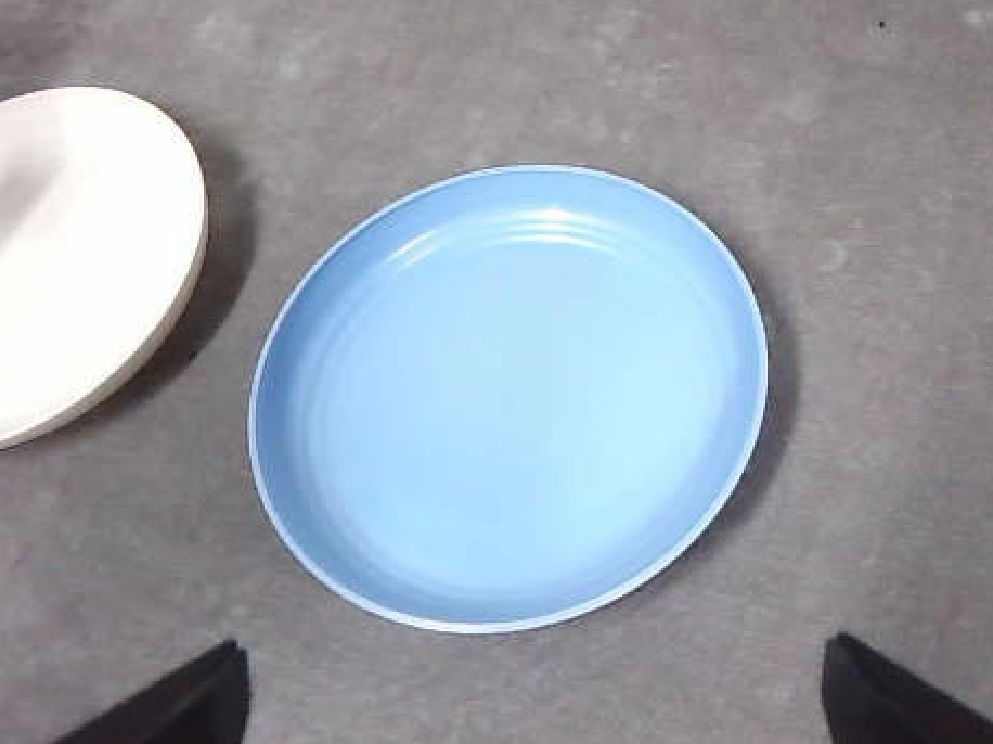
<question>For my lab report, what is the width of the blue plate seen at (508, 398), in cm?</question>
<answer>19.7 cm</answer>
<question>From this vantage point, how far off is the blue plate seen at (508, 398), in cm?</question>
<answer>38.8 cm</answer>
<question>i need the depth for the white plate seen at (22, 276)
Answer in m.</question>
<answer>0.453 m</answer>
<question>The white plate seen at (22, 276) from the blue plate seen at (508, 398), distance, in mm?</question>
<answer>242 mm</answer>
